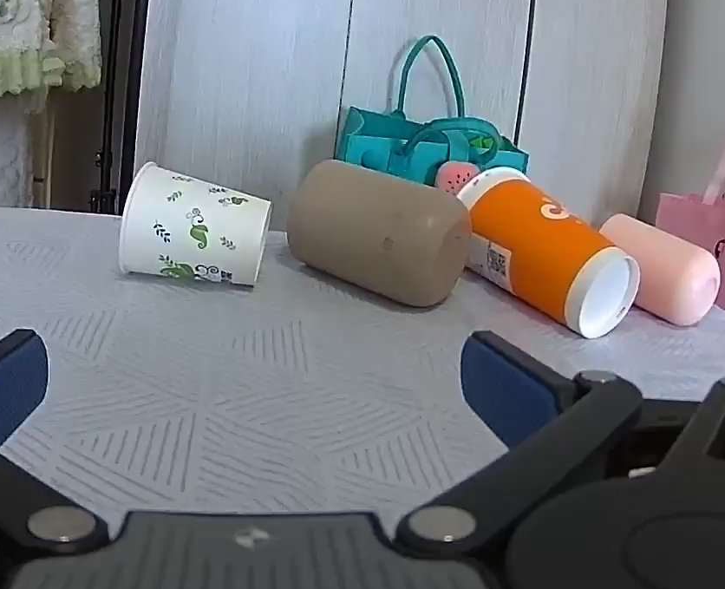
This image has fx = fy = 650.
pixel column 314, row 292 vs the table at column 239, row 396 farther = pixel column 314, row 292
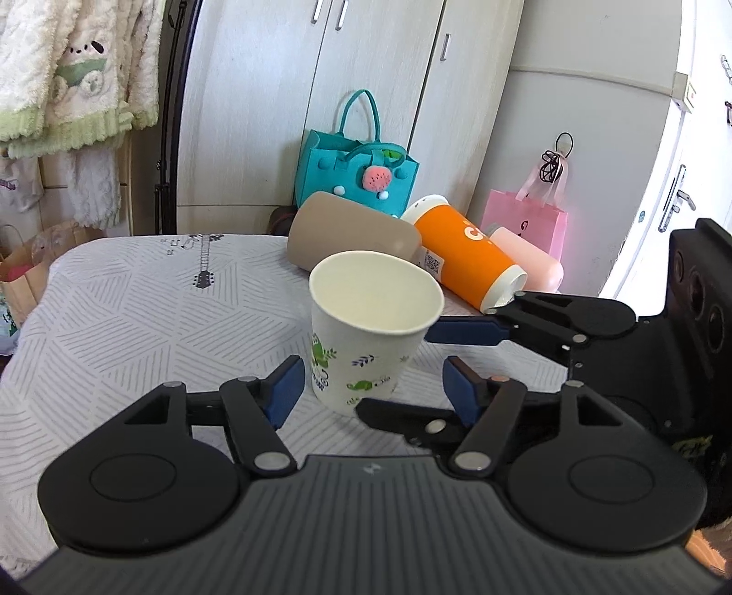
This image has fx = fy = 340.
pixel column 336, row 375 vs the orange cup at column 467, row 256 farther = orange cup at column 467, row 256
